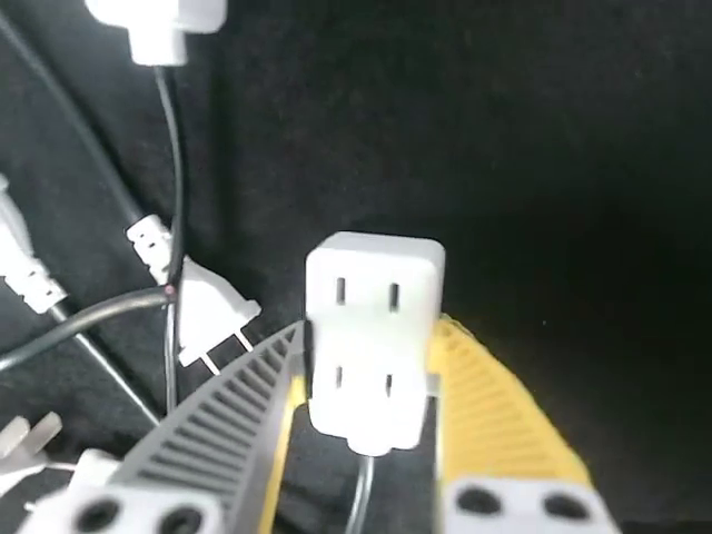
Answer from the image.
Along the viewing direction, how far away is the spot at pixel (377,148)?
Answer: 12.3 centimeters
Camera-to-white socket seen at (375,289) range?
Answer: 11.7 centimeters
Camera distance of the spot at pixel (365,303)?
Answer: 11.8 centimeters
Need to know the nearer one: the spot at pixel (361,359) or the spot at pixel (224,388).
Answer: The spot at pixel (224,388)
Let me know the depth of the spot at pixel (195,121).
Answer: 13.0 centimeters
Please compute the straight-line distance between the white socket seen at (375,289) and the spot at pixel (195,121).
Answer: 6.4 centimeters
